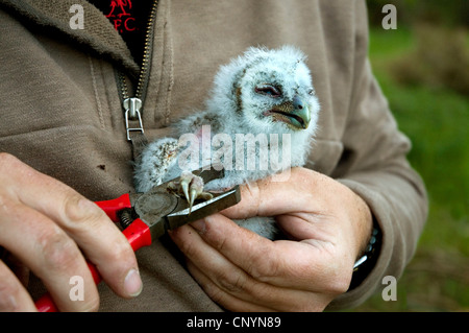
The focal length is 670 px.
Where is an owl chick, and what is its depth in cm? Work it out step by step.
Pixel: (241, 129)
Edges: (139, 190), (307, 73)
Apparent size = sqrt((307 - 139)^2 + (190 - 73)^2) = 205 px
Actual size ≈ 14.1 cm
Depth = focal length * actual size / apparent size = 670 * 14.1 / 205 = 46.1 cm
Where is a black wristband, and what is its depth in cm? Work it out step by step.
Pixel: (367, 258)
Edges: (352, 288), (378, 227)
Apparent size = sqrt((378 - 352)^2 + (288 - 227)^2) = 66 px
Actual size ≈ 4.8 cm
Depth = focal length * actual size / apparent size = 670 * 4.8 / 66 = 48.7 cm
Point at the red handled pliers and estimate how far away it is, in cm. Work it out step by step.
Pixel: (154, 216)
Edges: (35, 302), (221, 176)
Apparent size = sqrt((221 - 35)^2 + (302 - 176)^2) = 225 px
Actual size ≈ 12.7 cm
Depth = focal length * actual size / apparent size = 670 * 12.7 / 225 = 37.8 cm
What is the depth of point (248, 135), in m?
0.457
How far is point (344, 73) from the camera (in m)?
0.536
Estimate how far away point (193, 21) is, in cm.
45.9
